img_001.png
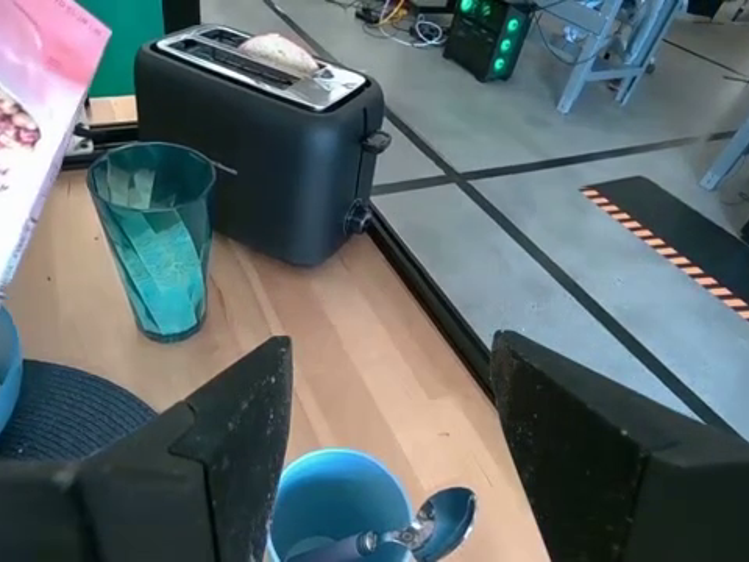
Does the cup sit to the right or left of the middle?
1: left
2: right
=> 1
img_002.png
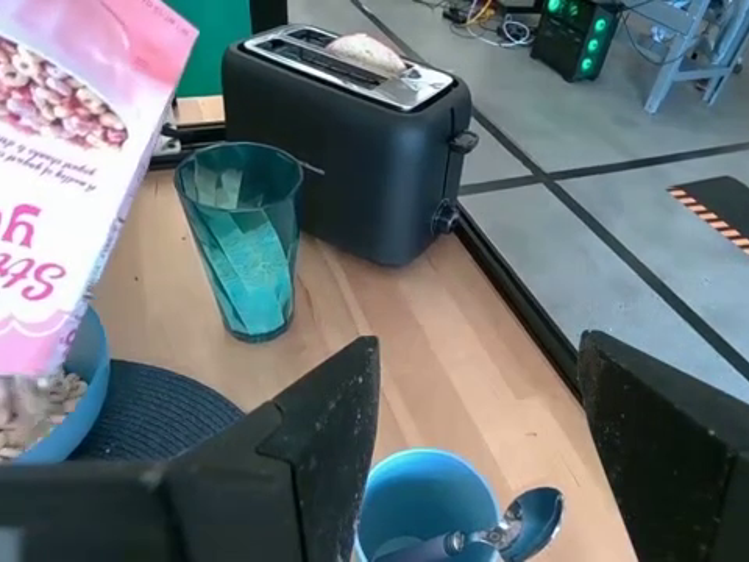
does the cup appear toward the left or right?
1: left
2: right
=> 1
